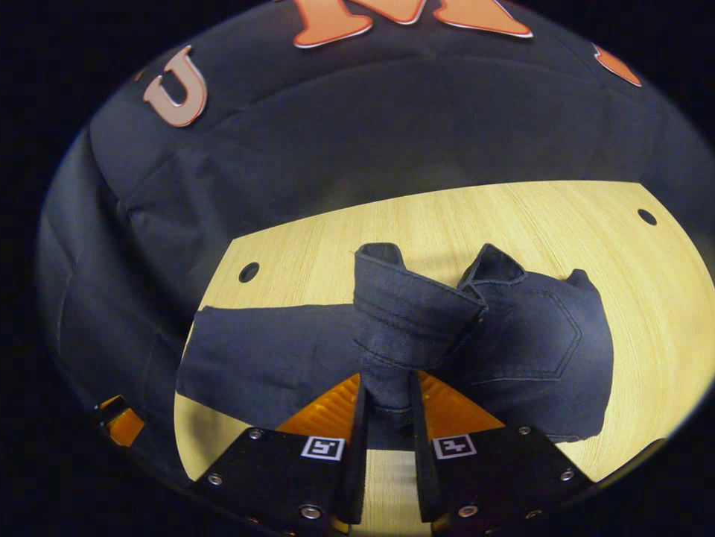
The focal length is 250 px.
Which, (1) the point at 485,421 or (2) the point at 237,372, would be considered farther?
(2) the point at 237,372

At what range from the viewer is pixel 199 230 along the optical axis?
2.062 feet

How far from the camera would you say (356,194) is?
469 millimetres

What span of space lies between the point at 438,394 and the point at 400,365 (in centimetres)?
2.9

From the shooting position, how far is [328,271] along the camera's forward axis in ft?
1.309

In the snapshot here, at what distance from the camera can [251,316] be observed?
372 millimetres

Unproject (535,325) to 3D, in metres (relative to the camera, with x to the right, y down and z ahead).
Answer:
(0.169, 0.062, 0.178)

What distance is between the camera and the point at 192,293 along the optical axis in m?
0.819

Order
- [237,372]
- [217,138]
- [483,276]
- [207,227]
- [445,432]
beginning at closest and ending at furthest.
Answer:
[445,432] → [483,276] → [237,372] → [217,138] → [207,227]

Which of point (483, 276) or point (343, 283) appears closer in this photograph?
point (483, 276)

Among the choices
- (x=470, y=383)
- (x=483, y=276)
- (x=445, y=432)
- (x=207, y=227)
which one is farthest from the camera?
(x=207, y=227)

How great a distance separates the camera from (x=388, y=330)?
0.397 ft

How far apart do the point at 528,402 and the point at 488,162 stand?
418 mm

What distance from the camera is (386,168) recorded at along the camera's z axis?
0.402 m

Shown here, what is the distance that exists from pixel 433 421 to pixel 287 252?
452mm

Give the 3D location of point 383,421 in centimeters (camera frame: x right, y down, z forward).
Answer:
(1.2, 9.9, 11.0)

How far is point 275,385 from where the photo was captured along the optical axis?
25.4cm

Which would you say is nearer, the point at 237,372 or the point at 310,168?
the point at 237,372

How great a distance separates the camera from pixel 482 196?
0.380 m

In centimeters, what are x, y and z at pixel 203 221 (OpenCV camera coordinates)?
(-46.7, -16.0, 60.2)

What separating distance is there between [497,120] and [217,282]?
69.1cm

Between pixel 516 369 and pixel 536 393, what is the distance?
0.036m

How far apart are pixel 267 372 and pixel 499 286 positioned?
305mm
